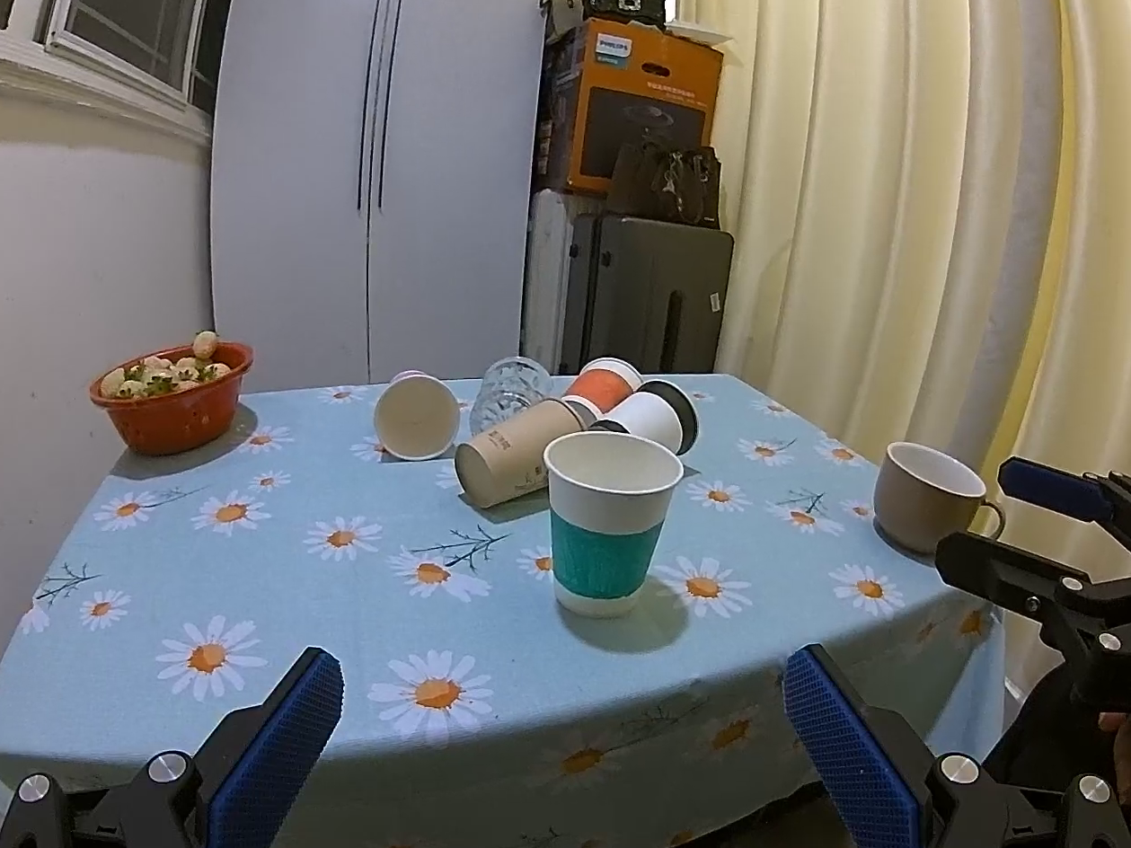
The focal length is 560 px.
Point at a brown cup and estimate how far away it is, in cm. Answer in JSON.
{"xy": [501, 463], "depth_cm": 38.9}
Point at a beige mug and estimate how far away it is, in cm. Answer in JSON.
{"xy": [931, 495], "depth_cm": 37.2}
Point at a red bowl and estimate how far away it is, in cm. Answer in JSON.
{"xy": [172, 422], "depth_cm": 41.0}
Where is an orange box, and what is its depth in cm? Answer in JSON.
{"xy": [616, 85], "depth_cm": 121.3}
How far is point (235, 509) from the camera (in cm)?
37.6
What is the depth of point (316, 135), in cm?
125.0
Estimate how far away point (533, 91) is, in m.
1.391
